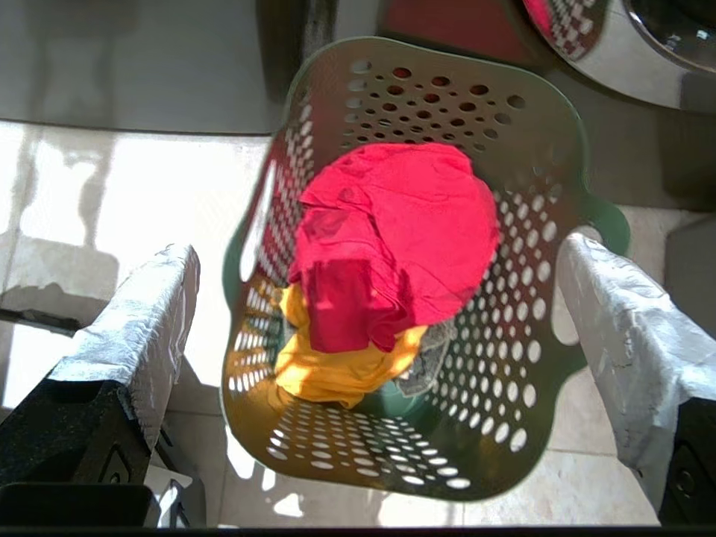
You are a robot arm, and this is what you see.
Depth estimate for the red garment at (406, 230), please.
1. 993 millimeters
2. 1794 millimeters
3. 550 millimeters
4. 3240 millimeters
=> 3. 550 millimeters
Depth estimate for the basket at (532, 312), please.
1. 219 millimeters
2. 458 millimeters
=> 2. 458 millimeters
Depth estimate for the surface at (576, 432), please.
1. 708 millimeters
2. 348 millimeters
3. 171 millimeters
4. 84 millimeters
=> 1. 708 millimeters
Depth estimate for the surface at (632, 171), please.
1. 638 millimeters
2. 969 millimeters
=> 1. 638 millimeters
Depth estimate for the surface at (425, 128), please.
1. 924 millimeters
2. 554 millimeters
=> 2. 554 millimeters
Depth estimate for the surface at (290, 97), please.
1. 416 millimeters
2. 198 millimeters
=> 1. 416 millimeters
